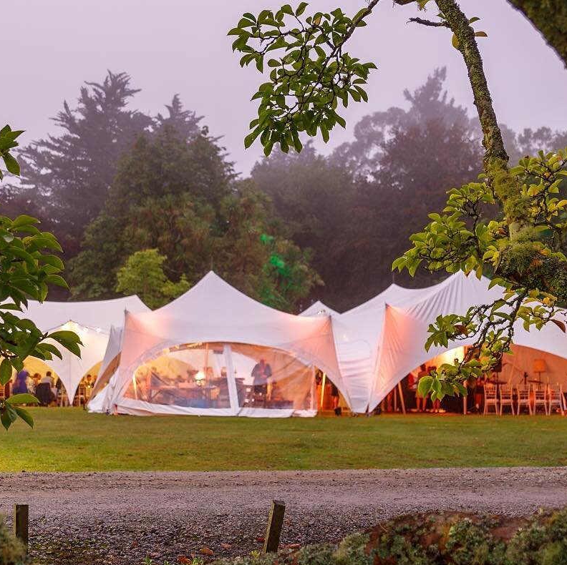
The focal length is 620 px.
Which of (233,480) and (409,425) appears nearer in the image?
(233,480)

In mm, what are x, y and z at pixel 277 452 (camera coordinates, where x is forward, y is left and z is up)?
(11236, 125, -3072)

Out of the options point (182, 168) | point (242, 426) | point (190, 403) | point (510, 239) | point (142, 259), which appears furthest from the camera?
point (182, 168)

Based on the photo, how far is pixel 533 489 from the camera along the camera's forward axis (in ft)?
24.9

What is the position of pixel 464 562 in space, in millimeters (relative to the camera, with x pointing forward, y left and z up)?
(1704, -485, -758)

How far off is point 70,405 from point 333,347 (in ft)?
35.9

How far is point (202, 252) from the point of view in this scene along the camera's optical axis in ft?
117

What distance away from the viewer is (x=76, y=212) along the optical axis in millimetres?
51477

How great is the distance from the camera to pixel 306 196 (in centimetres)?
5239

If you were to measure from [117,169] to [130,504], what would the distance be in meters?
36.9

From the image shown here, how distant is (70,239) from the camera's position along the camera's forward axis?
150 ft

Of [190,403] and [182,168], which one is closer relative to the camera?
[190,403]

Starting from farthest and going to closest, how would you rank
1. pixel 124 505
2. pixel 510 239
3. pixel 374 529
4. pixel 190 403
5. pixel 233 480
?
pixel 190 403 → pixel 233 480 → pixel 124 505 → pixel 510 239 → pixel 374 529

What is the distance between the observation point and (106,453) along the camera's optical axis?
10658 millimetres

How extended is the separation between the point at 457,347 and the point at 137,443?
1322cm

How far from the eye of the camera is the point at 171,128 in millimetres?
42043

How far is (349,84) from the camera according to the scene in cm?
347

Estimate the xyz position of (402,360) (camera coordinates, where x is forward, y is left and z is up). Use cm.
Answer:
(1932, -363, -241)

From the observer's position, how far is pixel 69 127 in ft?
190

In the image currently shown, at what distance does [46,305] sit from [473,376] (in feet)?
82.7

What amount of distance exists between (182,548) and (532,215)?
11.8ft

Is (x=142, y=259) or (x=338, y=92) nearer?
(x=338, y=92)

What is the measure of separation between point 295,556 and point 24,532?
9.16ft
